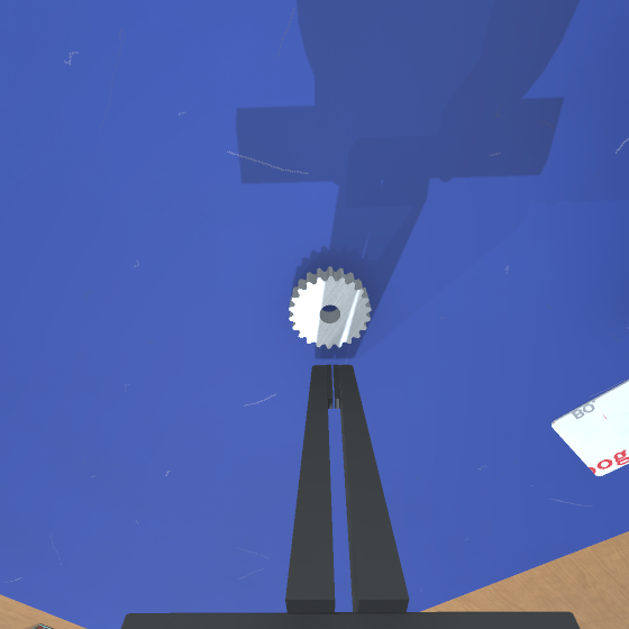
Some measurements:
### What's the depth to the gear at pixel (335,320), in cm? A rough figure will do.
~14 centimetres.

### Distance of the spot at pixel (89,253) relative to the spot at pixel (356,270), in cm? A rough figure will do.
~10 centimetres.

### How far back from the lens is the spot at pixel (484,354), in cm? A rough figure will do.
~16 centimetres.

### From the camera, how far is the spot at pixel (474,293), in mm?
~148 millimetres.

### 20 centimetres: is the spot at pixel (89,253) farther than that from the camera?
Nope.

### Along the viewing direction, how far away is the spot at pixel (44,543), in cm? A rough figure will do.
~23 centimetres.

